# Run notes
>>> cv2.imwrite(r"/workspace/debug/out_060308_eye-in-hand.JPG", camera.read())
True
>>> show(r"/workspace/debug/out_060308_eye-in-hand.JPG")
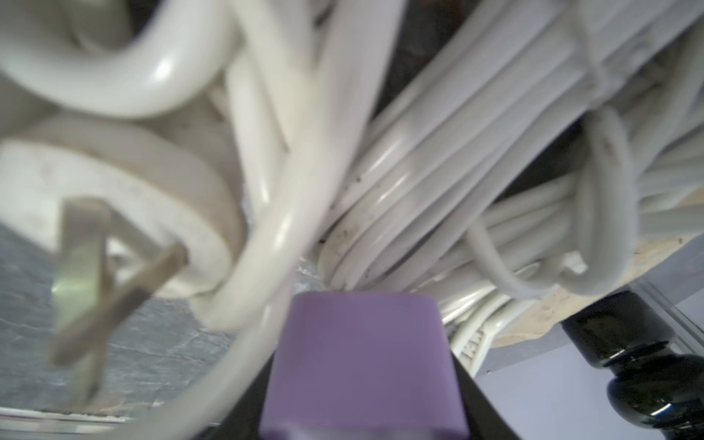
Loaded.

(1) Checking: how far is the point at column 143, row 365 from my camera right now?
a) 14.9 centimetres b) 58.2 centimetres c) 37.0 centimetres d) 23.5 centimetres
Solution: a
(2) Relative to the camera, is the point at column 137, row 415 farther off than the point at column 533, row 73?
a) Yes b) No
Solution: a
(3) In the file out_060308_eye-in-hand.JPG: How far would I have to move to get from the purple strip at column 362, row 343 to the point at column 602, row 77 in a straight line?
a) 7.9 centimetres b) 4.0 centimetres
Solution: a
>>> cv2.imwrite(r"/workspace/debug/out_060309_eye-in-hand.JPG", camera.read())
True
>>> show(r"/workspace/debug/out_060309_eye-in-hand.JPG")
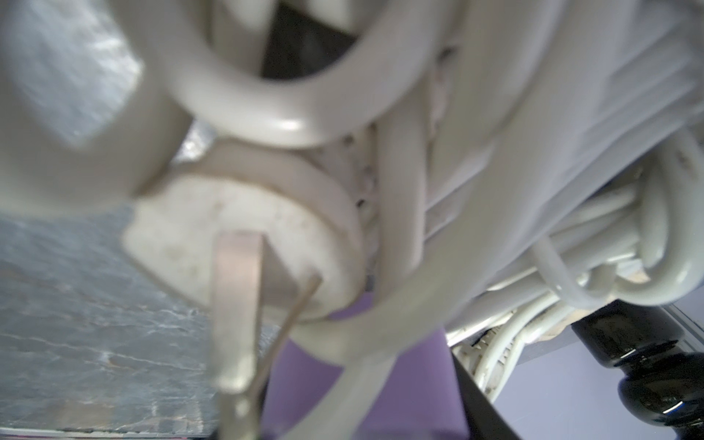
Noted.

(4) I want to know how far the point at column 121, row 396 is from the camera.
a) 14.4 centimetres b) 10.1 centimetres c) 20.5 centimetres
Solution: a
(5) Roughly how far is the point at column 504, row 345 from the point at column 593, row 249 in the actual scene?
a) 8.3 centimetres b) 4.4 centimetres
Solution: a
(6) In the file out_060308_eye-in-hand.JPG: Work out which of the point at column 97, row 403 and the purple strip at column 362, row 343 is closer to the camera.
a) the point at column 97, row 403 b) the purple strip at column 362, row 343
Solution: b
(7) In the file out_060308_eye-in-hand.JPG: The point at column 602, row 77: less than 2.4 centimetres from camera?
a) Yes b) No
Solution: b
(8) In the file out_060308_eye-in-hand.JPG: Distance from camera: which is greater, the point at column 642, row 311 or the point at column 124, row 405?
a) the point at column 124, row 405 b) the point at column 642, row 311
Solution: b
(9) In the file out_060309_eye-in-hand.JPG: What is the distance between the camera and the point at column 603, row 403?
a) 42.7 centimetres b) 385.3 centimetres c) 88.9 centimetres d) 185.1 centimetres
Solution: a
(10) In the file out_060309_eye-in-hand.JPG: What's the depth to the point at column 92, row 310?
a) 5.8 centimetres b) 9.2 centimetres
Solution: b
